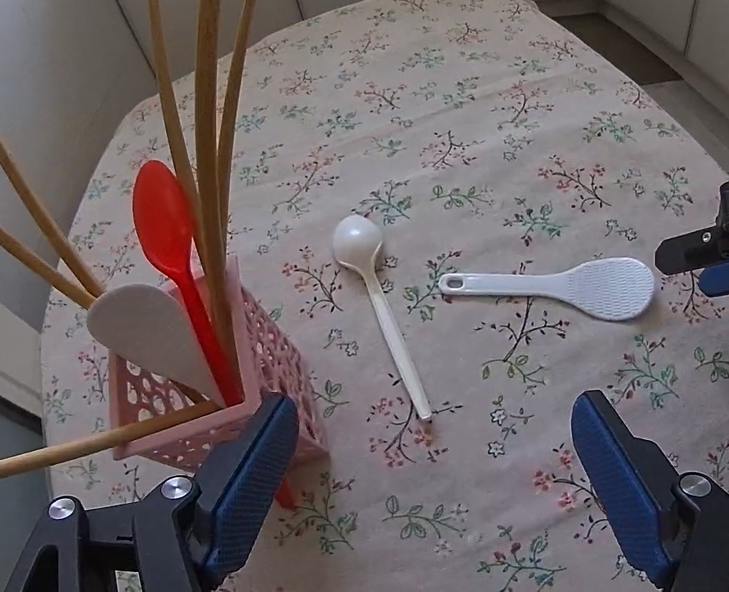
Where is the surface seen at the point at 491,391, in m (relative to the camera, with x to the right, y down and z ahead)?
(0.070, 0.054, 0.235)

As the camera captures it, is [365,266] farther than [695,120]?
No

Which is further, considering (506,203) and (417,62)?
(417,62)

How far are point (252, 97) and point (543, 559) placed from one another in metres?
0.50

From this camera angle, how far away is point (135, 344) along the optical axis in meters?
0.18

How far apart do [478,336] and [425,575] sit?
5.52 inches

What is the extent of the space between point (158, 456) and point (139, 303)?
2.56 inches

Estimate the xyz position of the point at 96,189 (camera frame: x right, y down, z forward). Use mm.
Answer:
(-313, -116, 431)

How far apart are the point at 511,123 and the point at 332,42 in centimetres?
27.7

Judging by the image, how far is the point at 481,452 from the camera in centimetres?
22.0

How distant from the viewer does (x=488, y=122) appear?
1.147 ft

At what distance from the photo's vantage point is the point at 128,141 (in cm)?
48.1

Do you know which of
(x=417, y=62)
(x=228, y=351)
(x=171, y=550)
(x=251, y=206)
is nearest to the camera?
(x=171, y=550)

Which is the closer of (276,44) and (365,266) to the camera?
(365,266)

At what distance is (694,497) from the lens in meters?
0.06

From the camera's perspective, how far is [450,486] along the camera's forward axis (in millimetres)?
215

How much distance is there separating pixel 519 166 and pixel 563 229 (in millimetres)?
66

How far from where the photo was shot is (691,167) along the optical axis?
271 mm

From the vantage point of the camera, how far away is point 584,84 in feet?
1.15

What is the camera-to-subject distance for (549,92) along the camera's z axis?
1.165 ft

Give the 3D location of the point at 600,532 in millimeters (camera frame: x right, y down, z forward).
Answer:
(116, 124, 180)

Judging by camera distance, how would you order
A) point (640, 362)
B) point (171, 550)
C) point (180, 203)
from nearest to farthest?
point (171, 550) < point (180, 203) < point (640, 362)

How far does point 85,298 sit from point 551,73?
42.9 cm
